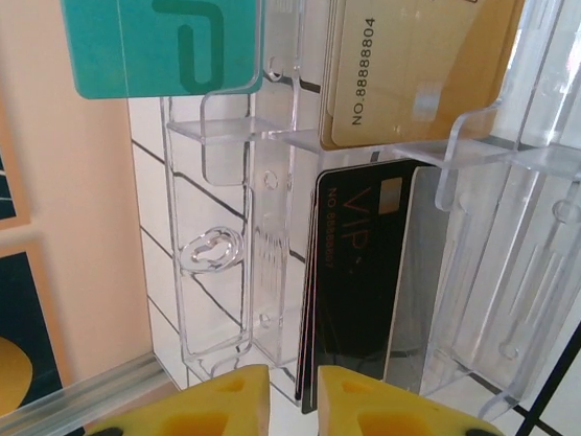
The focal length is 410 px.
sideways alignment to the teal card near (x=146, y=38) (cm; count left as positive): 4
left-right and up-down from the tool axis to the black VIP card near (x=363, y=202) (cm; use signs: + is left and down): [-2, -3]
fingertip approach offset of the teal card near (x=146, y=38) (cm): 5
the black VIP card near (x=363, y=202) forward offset from fingertips along the approach axis (cm): 4
TCP vertical move in camera frame for the teal card near (x=146, y=38): up
